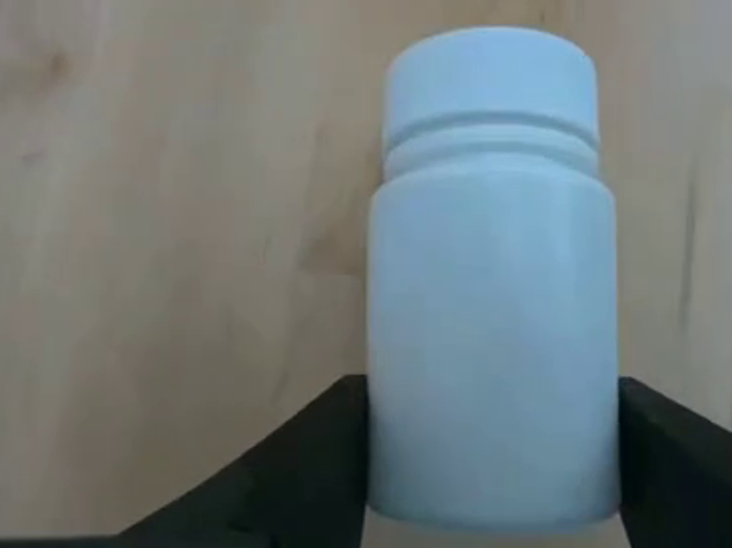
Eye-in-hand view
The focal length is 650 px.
Q: Checking: how far is the white vial near <489, 270> from the spot at <366, 48>? In centimeters, please.
A: About 9.3 cm, straight-line.
Q: Checking: how far is the spot at <286, 429> from the spot at <467, 230>? In centimeters, please.
A: About 3.5 cm, straight-line.
Q: Checking: how far is the spot at <563, 353> from the spot at <366, 102>? In centimeters, please.
A: About 9.2 cm, straight-line.
Q: Checking: how far is the spot at <421, 297> from the spot at <350, 377>? In centimeters, please.
A: About 2.5 cm, straight-line.
Q: Say the depth of the spot at <421, 297>. In centimeters, please.
A: Somewhere near 8.9 cm.
Q: Which is the more faraway one, the spot at <350, 377> or the white vial near <489, 270>?
A: Looks like the spot at <350, 377>.
Q: From where this photo was taken, how far away is the spot at <366, 48>? In centimeters, please.
A: It's roughly 15.9 cm from the lens.
